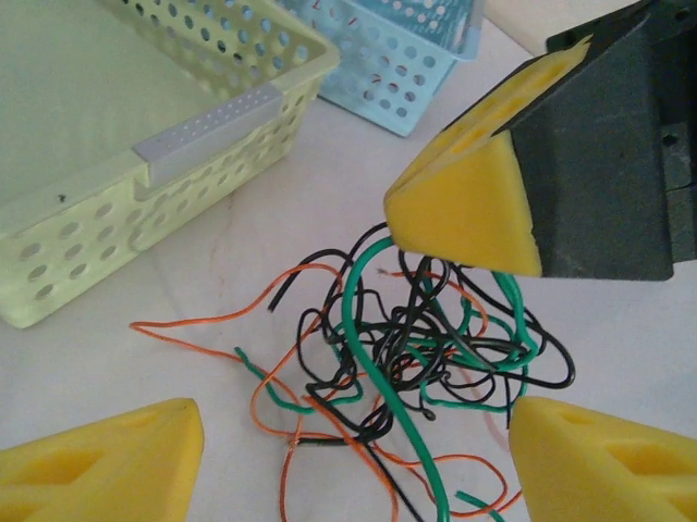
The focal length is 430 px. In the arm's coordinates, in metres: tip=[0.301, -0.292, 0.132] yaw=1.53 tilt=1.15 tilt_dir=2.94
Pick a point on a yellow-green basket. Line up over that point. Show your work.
Yellow-green basket: at (144, 108)
Going straight down, the gripper lands at: (261, 504)
Gap right in the image ≈ -0.108 m
Gap up in the image ≈ 0.218 m
Image right, in the arm's axes = (cos(yaw), sin(yaw)) = (cos(1.53), sin(1.53)) = (0.041, 0.999)
Image up, in the arm's axes = (-sin(yaw), cos(yaw)) = (-0.999, 0.041)
Move = gap right × image right + gap up × image up = -0.108 × (0.041, 0.999) + 0.218 × (-0.999, 0.041) = (-0.222, -0.099) m
Goal = tip + move = (0.301, -0.292) + (-0.222, -0.099) = (0.079, -0.391) m
Distance to move = √((-0.222)² + (-0.099)²) = 0.243 m
Lined up already (within 0.02 m)? 0.243 ≥ 0.02, so no
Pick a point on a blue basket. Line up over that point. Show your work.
Blue basket: at (400, 46)
Going straight down, the gripper lands at: (261, 504)
Gap right in the image ≈ 0.047 m
Gap up in the image ≈ 0.274 m
Image right, in the arm's axes = (cos(yaw), sin(yaw)) = (cos(1.53), sin(1.53)) = (0.041, 0.999)
Image up, in the arm's axes = (-sin(yaw), cos(yaw)) = (-0.999, 0.041)
Move = gap right × image right + gap up × image up = 0.047 × (0.041, 0.999) + 0.274 × (-0.999, 0.041) = (-0.272, 0.058) m
Goal = tip + move = (0.301, -0.292) + (-0.272, 0.058) = (0.029, -0.234) m
Distance to move = √((-0.272)² + 0.058²) = 0.278 m
Lined up already (within 0.02 m)? 0.278 ≥ 0.02, so no
